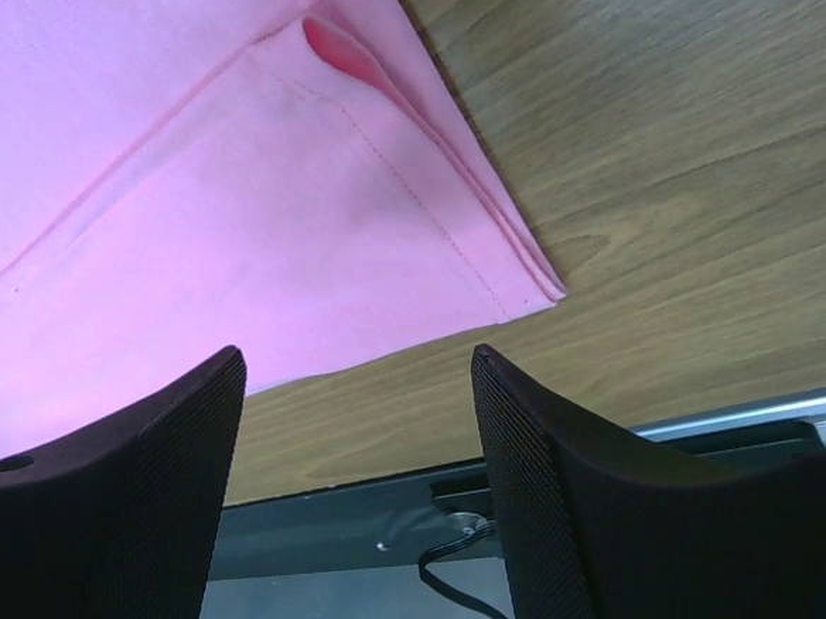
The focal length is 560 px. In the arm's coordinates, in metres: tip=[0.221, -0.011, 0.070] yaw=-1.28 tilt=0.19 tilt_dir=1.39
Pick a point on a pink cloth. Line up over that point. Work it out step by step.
Pink cloth: at (198, 146)
Going straight down, the gripper lands at: (387, 221)
Error right in the picture ≈ -0.062 m
Error up in the picture ≈ 0.025 m
Picture right, in the arm's axes = (cos(yaw), sin(yaw)) = (cos(-1.28), sin(-1.28)) = (0.287, -0.958)
Picture up, in the arm's axes = (-sin(yaw), cos(yaw)) = (0.958, 0.287)
Move = error right · picture right + error up · picture up = -0.062 · (0.287, -0.958) + 0.025 · (0.958, 0.287) = (0.006, 0.067) m
Goal = tip + move = (0.221, -0.011) + (0.006, 0.067) = (0.227, 0.056) m
Length of the move = √(0.006² + 0.067²) = 0.067 m
Lined up to begin with (within 0.02 m)? 0.067 ≥ 0.02, so no
